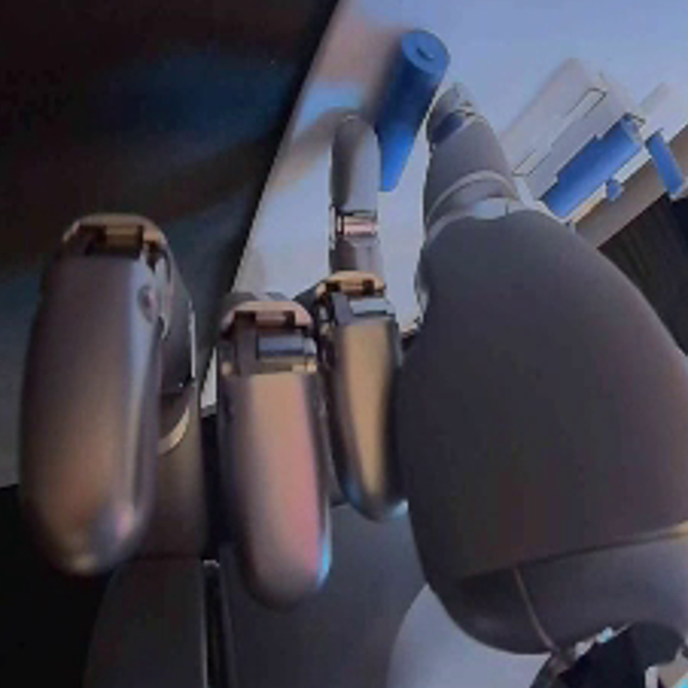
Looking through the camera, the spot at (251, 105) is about 10.5 cm away.
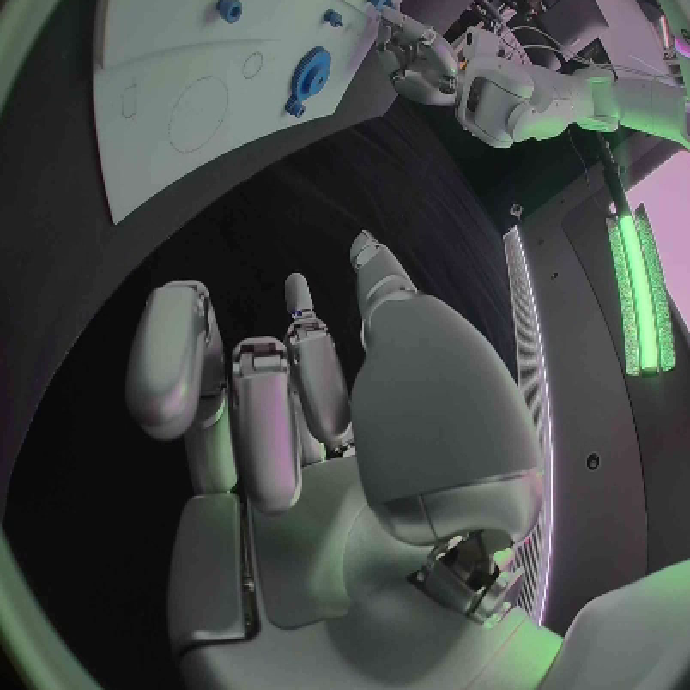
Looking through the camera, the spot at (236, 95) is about 15.7 cm away.
